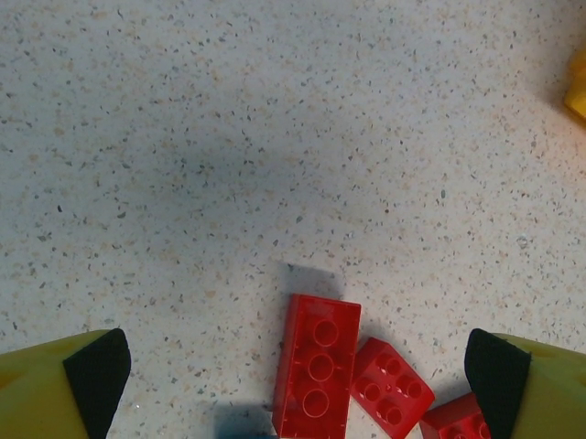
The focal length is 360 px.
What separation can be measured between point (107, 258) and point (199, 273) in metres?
0.044

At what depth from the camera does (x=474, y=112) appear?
9.36 inches

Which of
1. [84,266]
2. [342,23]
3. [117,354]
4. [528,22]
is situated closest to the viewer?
[117,354]

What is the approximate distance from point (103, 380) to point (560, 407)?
0.306ft

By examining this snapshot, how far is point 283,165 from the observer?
20.2 cm

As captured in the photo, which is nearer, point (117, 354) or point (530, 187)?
point (117, 354)

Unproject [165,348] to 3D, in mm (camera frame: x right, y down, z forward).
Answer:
(-62, 63, 173)

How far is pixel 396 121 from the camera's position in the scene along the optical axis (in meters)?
0.223

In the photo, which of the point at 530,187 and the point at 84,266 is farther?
the point at 530,187

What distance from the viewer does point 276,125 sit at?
0.670ft

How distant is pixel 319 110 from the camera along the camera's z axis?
212 millimetres

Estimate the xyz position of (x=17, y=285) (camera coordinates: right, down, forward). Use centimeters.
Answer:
(-12.7, 3.1, 16.3)

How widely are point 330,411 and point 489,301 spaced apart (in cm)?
12.2

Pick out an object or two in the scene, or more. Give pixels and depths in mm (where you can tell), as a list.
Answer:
- orange bin (577,91)
- long red brick (320,367): 168 mm

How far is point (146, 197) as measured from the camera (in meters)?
0.182

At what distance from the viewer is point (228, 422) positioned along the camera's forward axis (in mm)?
174

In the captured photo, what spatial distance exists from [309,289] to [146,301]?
0.083m

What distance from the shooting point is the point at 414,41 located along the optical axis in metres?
0.236
